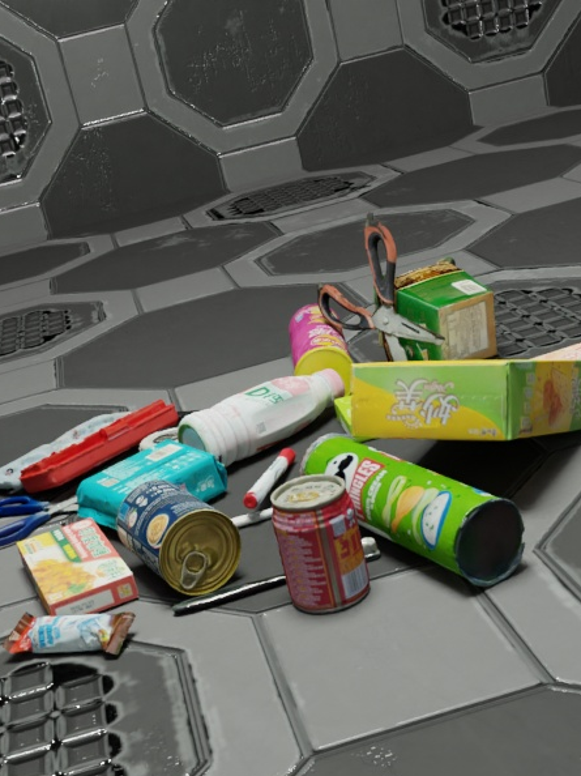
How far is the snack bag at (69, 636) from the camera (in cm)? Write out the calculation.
Opposite edges: (9, 634), (129, 634)
True size across the view: about 9.8 cm
Apparent size = 129 - 9 = 120 px
Focal length: about 1200 px
Distance from the camera = focal length * true size / apparent size = 1200 * 9.8 / 120 = 98.0 cm
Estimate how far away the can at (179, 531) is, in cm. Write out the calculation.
Opposite edges: (133, 489), (230, 579)
True size across the view: about 11.6 cm
Apparent size = sqrt((230 - 133)^2 + (579 - 489)^2) = 132 px
Distance from the camera = focal length * true size / apparent size = 1200 * 11.6 / 132 = 105.5 cm
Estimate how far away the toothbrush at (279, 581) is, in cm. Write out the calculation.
Opposite edges: (172, 607), (379, 547)
True size across the view: about 18.1 cm
Apparent size = sqrt((379 - 172)^2 + (607 - 547)^2) = 216 px
Distance from the camera = focal length * true size / apparent size = 1200 * 18.1 / 216 = 100.6 cm
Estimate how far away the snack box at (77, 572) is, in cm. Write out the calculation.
Opposite edges: (62, 524), (98, 613)
True size across the view: about 8.7 cm
Apparent size = sqrt((98 - 62)^2 + (613 - 524)^2) = 96 px
Distance from the camera = focal length * true size / apparent size = 1200 * 8.7 / 96 = 108.8 cm
